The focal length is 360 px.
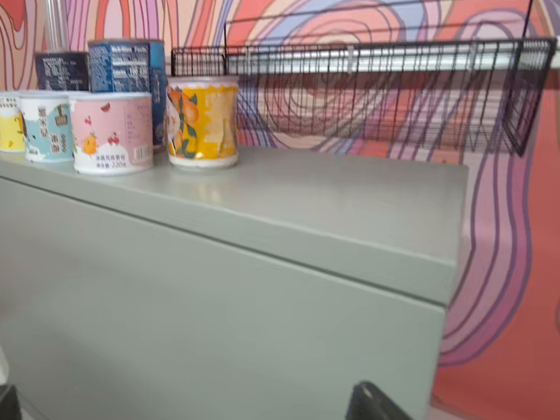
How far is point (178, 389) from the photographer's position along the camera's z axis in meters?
0.289

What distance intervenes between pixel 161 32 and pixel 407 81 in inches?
16.90

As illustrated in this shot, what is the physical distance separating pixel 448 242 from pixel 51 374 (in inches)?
17.12

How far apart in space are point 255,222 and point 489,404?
55.6 centimetres

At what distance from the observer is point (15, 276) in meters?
0.375

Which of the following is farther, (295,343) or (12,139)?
(12,139)

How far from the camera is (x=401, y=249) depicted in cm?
19.3

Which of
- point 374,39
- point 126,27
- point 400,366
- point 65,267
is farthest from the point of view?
point 126,27

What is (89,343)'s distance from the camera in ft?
1.101

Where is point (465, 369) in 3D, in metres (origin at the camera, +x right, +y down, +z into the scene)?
(0.251, 0.213, 0.621)

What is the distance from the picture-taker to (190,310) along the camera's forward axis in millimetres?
261

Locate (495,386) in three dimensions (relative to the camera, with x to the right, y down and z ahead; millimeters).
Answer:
(283, 227, 612)

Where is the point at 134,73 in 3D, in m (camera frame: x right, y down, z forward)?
(-0.150, -0.133, 0.347)

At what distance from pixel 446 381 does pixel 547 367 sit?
11.7 cm

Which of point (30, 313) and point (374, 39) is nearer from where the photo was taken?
point (30, 313)

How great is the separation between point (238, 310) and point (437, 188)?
0.537 feet

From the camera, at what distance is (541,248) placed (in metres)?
0.555

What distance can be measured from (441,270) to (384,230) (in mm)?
35

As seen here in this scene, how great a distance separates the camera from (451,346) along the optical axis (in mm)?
620

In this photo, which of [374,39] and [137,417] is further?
[374,39]

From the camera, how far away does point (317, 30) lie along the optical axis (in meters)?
0.574

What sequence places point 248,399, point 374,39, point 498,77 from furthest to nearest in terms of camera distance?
point 374,39, point 498,77, point 248,399

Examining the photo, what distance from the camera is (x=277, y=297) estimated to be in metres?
0.227
